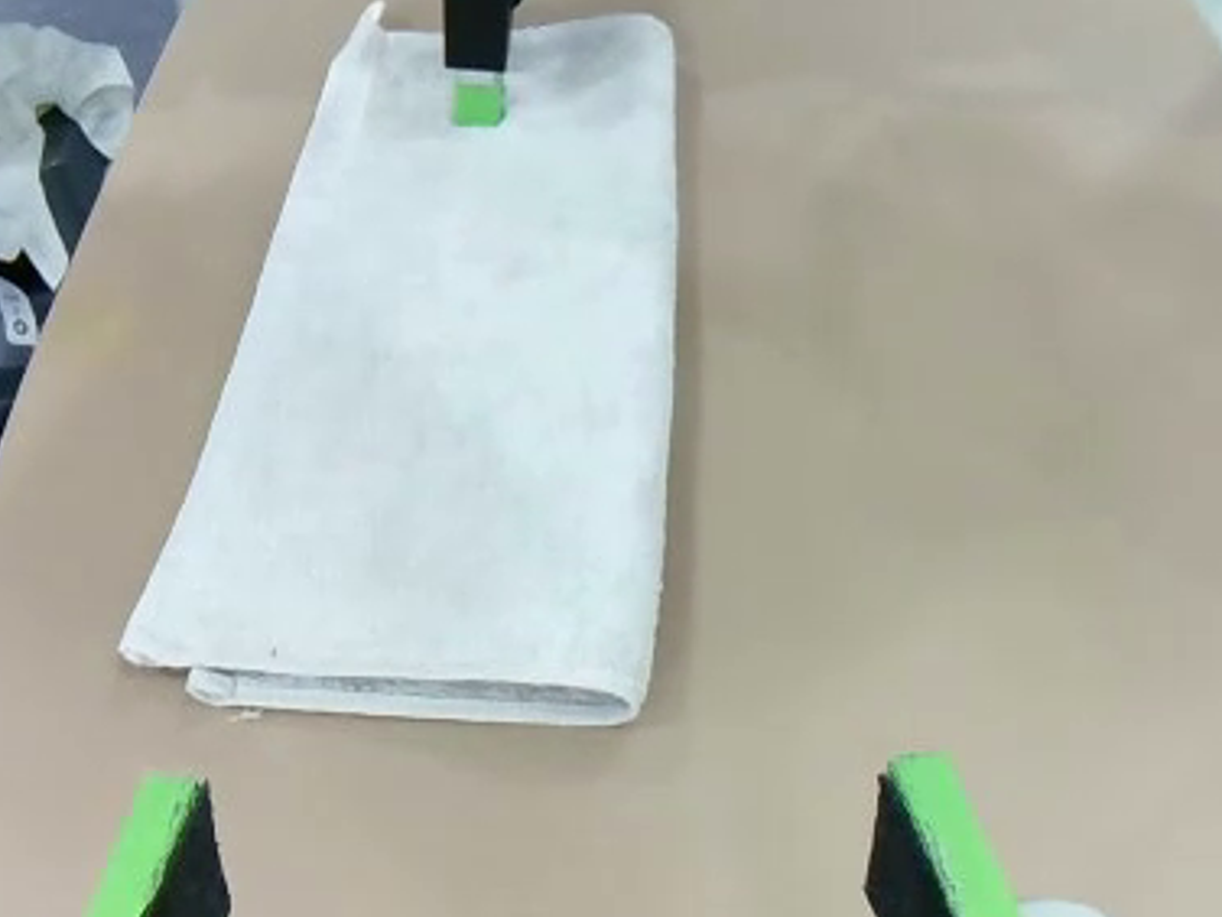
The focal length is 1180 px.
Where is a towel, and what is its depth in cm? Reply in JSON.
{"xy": [424, 515], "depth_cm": 41.5}
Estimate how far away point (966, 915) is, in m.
0.100
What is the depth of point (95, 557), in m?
0.412
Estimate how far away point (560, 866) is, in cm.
34.1
